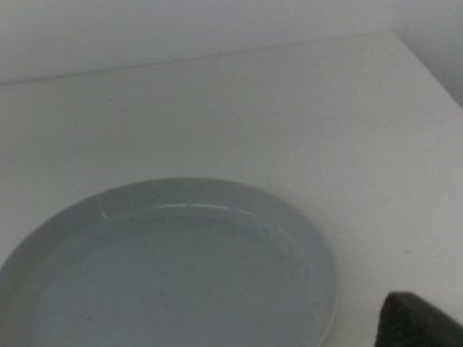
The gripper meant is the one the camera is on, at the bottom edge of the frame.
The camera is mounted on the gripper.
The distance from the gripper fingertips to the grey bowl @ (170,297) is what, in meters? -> The grey bowl @ (170,297) is located 0.226 m from the end effector's fingertips.
